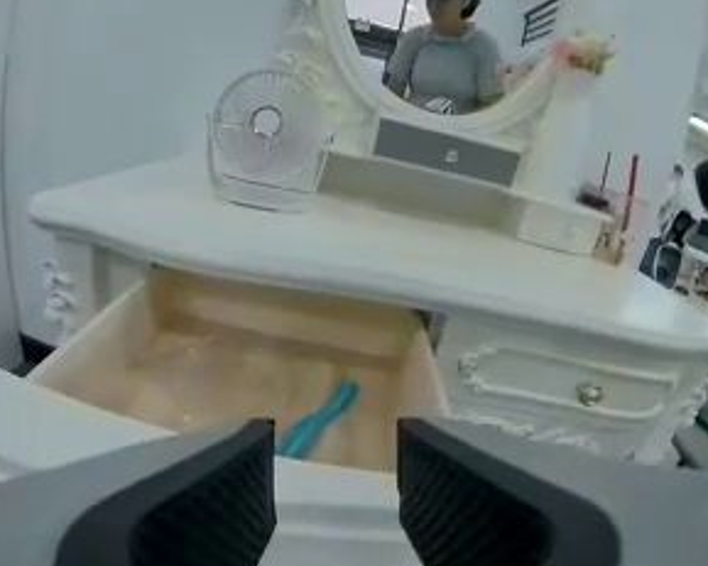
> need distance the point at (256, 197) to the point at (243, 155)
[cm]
Close to 5.6 cm.
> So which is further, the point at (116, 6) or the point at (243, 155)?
The point at (116, 6) is farther.
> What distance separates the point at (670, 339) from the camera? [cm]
About 38.5 cm from the camera.
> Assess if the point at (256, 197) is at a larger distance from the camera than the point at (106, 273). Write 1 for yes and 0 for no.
1
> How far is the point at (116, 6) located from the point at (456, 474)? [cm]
Best guess: 94.9 cm.
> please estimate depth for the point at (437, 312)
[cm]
I'd say 38.6 cm.
